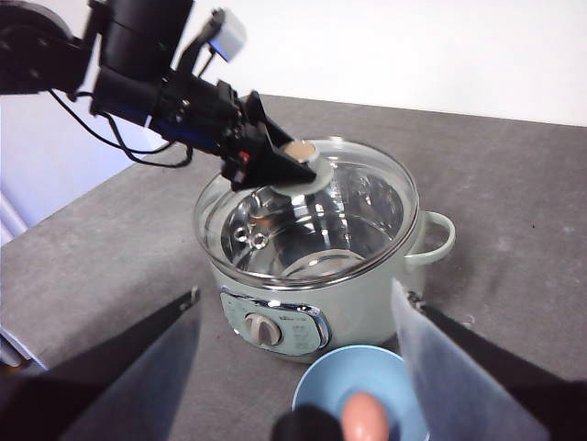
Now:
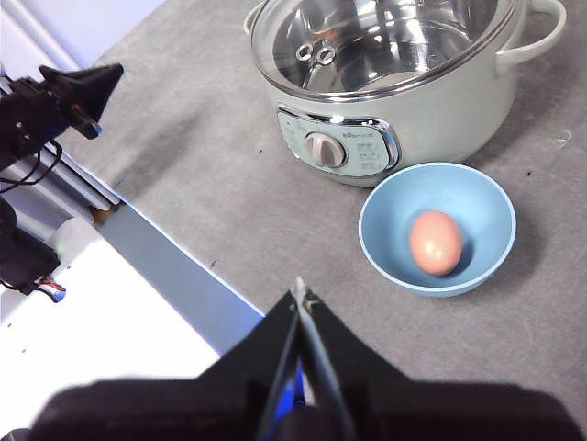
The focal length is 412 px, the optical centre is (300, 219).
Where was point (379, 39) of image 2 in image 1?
[310, 226]
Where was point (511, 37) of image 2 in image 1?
[415, 243]
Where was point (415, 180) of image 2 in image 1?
[344, 360]
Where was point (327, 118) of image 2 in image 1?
[266, 303]
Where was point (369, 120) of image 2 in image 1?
[302, 306]
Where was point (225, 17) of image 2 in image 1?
[176, 192]
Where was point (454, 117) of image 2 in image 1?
[375, 305]
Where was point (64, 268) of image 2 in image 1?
out of view
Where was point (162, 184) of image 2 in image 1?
hidden
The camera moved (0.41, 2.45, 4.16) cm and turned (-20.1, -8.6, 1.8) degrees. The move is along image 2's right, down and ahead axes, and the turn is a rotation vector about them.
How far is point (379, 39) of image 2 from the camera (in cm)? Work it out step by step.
Same point in image 1: (310, 226)
Lens distortion: small
With the camera's turn undone = (310, 226) rotated by (20.1, 8.6, -1.8) degrees = (374, 73)
Disparity in y = 73 − 39 = 34 px
Pixels from centre = 73 − 219 = -146 px
Depth = (focal length × move down − pixels from centre × move ahead) ÷ disparity = (412 × 2.45 − (-146) × 4.16) ÷ 34 = (1009.4 − (-607.36)) ÷ 34 = 1616.76 ÷ 34 = 47.6 cm
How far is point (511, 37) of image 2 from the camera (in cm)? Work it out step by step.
Same point in image 1: (415, 243)
Lens distortion: small
With the camera's turn undone = (415, 243) rotated by (20.1, 8.6, -1.8) degrees = (491, 86)
Disparity in y = 86 − 37 = 49 px
Pixels from centre = 86 − 219 = -133 px
Depth = (focal length × move down − pixels from centre × move ahead) ÷ disparity = (412 × 2.45 − (-133) × 4.16) ÷ 49 = (1009.4 − (-553.28)) ÷ 49 = 1562.68 ÷ 49 = 31.9 cm
